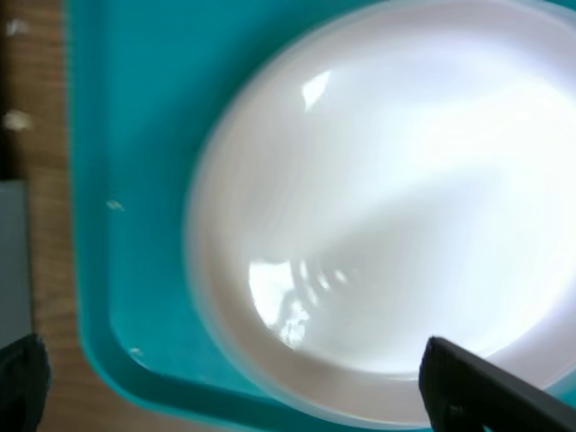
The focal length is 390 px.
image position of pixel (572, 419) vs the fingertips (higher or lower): lower
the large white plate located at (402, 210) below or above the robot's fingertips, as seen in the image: above
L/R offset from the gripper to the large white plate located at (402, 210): right by 3.2 inches
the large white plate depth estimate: 7.4 inches
